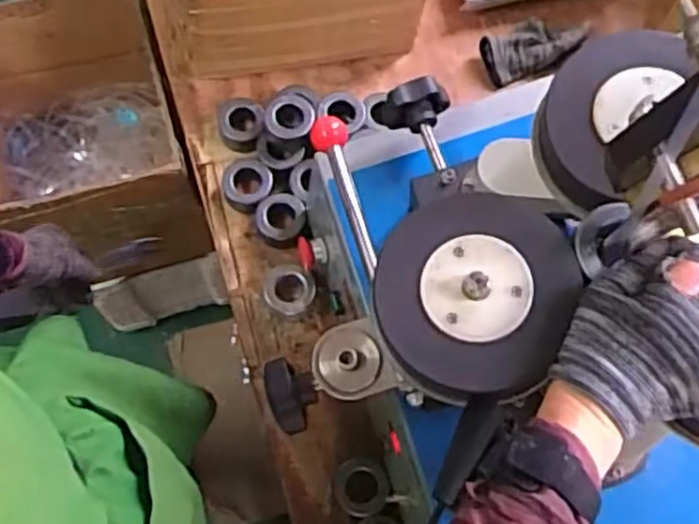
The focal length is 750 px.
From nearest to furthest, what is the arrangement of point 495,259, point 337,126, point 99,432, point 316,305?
point 495,259, point 99,432, point 337,126, point 316,305

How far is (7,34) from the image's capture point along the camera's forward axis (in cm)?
105.1

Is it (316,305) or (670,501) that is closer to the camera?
(670,501)

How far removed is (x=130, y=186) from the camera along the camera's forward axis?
0.946 metres

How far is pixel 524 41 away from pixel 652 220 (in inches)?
24.16

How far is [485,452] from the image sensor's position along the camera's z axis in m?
0.453

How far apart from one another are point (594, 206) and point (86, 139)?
0.921m

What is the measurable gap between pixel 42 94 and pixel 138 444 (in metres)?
0.814

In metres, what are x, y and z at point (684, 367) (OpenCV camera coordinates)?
(0.187, 0.059, 0.419)

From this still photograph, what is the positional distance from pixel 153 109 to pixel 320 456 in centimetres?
69.6

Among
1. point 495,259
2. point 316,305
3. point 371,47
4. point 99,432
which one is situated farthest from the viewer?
point 371,47

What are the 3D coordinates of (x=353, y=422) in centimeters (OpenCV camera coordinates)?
(0.4, 18.1, 84.4)

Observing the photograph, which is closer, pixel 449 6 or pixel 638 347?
pixel 638 347

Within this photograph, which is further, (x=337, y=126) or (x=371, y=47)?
(x=371, y=47)

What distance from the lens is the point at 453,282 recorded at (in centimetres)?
48.5

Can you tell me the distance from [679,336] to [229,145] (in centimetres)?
66.0

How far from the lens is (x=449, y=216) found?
1.650 feet

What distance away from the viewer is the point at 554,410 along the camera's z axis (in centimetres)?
43.3

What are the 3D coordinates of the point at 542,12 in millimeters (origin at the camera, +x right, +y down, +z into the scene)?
(276, -356, 1071)

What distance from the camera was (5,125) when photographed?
1203 millimetres

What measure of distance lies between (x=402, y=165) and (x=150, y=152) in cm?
56.8

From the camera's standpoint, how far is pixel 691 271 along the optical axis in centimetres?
42.6

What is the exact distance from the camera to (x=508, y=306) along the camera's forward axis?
47.6 cm
